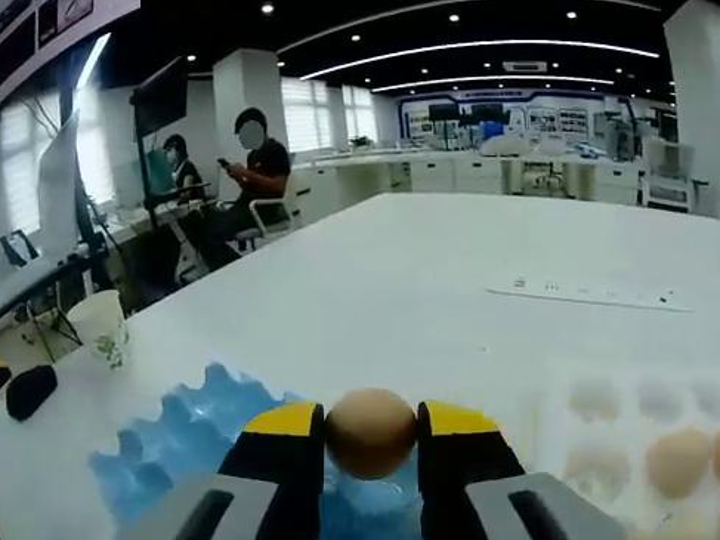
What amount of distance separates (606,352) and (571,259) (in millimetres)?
225

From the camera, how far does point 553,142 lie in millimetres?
2496

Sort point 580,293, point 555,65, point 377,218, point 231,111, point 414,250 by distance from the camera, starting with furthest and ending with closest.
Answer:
point 555,65
point 231,111
point 377,218
point 414,250
point 580,293

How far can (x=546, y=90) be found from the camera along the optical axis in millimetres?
4804

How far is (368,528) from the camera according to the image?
0.347ft

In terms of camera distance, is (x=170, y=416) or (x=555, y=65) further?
(x=555, y=65)

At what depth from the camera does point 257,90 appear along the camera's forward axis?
3675mm

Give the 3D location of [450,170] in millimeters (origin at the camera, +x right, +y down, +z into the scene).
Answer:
(758, -833, 2467)

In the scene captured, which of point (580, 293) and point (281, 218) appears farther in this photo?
point (281, 218)

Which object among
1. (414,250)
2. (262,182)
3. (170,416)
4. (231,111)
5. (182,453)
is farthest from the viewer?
(231,111)

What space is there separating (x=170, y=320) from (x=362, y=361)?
0.290 meters

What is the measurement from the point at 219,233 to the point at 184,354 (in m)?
1.763

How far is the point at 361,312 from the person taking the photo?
35.2 centimetres

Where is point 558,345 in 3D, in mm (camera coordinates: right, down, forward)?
(182, 72, 241)

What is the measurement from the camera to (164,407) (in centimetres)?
18.8

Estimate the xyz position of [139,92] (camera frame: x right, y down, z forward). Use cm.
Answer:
(-118.2, -92.2, 114.8)

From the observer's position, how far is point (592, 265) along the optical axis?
36.7 centimetres

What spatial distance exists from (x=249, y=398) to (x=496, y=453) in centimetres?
17.9

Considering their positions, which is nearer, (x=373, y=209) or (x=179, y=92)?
(x=373, y=209)

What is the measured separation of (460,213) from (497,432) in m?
0.671

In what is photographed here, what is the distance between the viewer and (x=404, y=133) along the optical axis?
241.81 inches

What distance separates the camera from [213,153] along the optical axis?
4.513 meters

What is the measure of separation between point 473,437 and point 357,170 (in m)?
3.506
